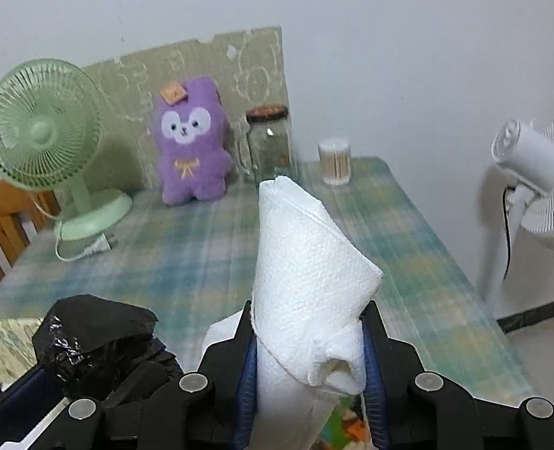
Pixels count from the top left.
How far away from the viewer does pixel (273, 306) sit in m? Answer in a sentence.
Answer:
The camera is separated from pixel (273, 306) by 0.100 metres.
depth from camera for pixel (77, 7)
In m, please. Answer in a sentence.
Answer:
The depth of pixel (77, 7) is 0.559 metres.
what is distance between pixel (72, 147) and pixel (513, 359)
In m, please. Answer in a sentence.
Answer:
A straight line from pixel (72, 147) to pixel (513, 359) would be 0.649 metres long.
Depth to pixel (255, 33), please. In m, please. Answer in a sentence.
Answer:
The photo places pixel (255, 33) at a depth of 0.620 metres.
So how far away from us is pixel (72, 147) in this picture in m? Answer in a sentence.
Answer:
Pixel (72, 147) lies at roughly 0.521 metres from the camera.
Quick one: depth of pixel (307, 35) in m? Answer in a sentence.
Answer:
The scene depth at pixel (307, 35) is 0.624 metres.
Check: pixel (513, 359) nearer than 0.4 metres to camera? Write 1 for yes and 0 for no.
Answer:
1
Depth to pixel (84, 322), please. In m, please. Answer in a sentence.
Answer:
Pixel (84, 322) appears at a camera distance of 0.126 metres.
